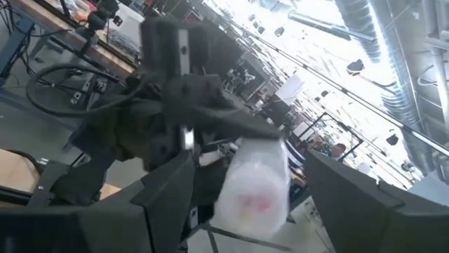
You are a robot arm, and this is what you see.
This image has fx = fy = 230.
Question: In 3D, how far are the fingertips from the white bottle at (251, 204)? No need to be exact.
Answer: 2 cm

